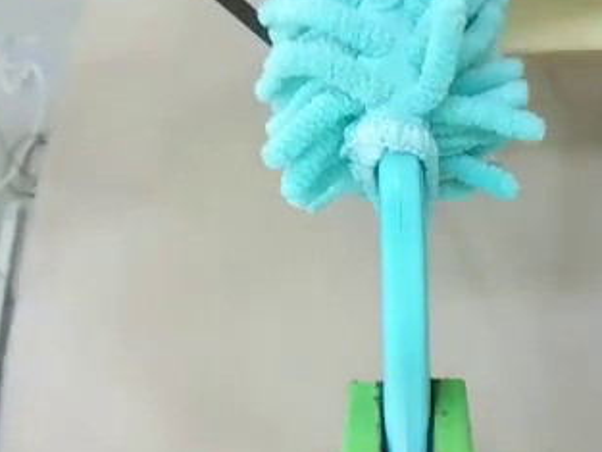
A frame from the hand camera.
How much greater is the camera distance to the spot at pixel [237, 301] than to the teal duster seen at [385, 29] in mm? Return JSON. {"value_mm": 373}
What distance is the spot at pixel [514, 412] from the camera at in mm? Return JSON. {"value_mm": 395}
Is the camera closer to the spot at pixel [218, 125] than to the spot at pixel [539, 295]? Return JSON. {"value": false}
